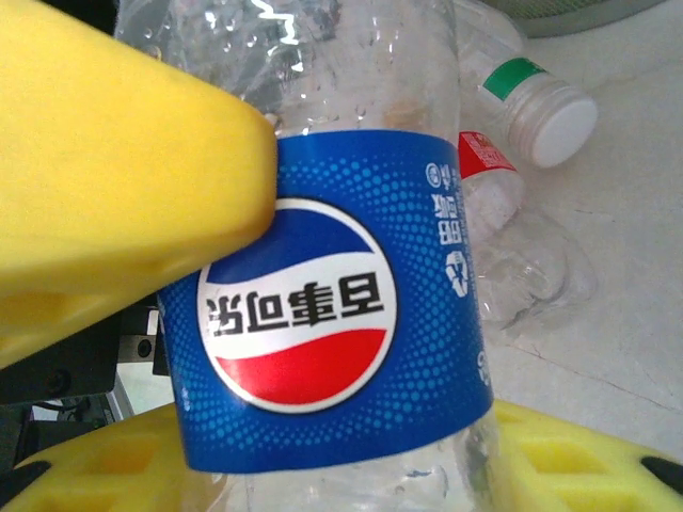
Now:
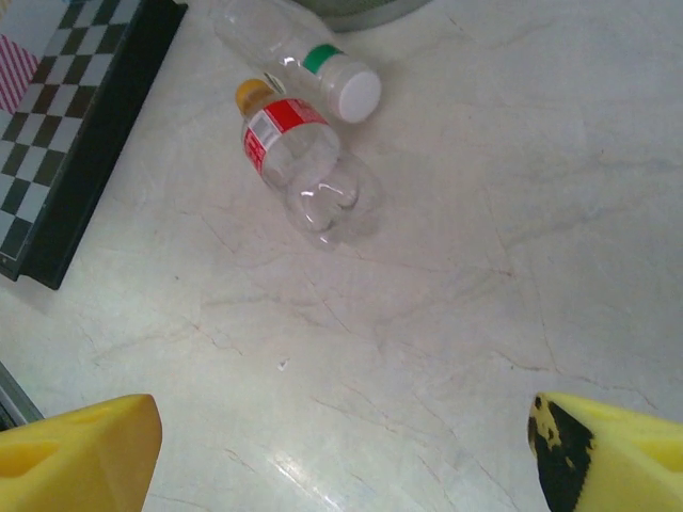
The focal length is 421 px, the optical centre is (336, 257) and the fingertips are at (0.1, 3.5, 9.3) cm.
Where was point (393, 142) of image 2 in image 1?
[602, 197]
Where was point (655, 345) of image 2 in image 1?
out of view
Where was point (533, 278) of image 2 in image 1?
out of view
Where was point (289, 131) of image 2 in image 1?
[468, 179]
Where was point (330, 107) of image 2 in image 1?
[518, 145]
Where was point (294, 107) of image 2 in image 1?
[473, 146]
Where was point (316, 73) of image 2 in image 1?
[504, 98]
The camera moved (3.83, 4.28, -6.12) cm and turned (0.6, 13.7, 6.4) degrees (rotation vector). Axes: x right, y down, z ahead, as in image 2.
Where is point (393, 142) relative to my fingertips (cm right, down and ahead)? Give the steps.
Match in image 1: (602, 197)
Lens distortion: small
With the camera's turn undone = (602, 197) rotated by (-0.6, -13.7, -6.4) degrees = (471, 187)
Disparity in x = 471 - 393 = 78 px
Pixels from centre = 471 - 336 = 135 px
Depth = (focal length * move right - pixels from centre * move ahead) / disparity = (421 * 3.83 - 135 * (-6.12)) / 78 = (1612.43 - (-826.2)) / 78 = 2438.63 / 78 = 31.3 cm
Right of the camera = (x - centre x) * depth / focal length = (393 - 336) * 31.3 / 421 = 4.2 cm
Down from the camera = (y - centre y) * depth / focal length = (142 - 257) * 31.3 / 421 = -8.5 cm
Offset = (right, down, depth) - fingertips = (4.2, -8.5, 31.3) - (0.1, 3.5, 9.3) = (4.1, -12.0, 22.0) cm
Between the fingers? no
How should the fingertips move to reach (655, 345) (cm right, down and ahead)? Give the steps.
Match in image 1: out of view, so can't triangulate
Depth by eye ~ 20.3 cm
Right of the camera ~ 15.6 cm
Down from the camera ~ 4.3 cm
Offset = (right, down, depth) - fingertips = (15.6, 4.3, 20.3) - (0.1, 3.5, 9.3) = (15.5, 0.8, 11.0) cm
Between the fingers? no
